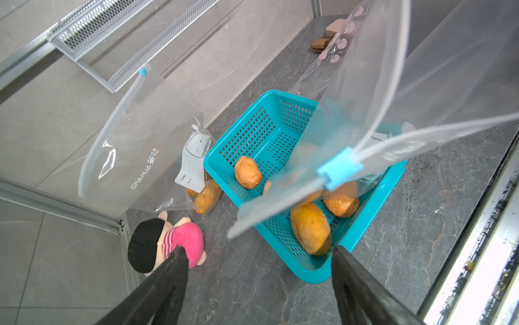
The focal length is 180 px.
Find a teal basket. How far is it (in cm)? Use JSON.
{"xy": [263, 134], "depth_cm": 51.7}
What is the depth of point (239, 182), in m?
0.445
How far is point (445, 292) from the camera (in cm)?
24.8
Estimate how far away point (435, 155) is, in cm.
33.6
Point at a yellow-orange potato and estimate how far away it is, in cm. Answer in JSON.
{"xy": [247, 173], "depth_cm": 43.5}
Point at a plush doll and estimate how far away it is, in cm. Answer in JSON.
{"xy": [155, 237], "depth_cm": 42.0}
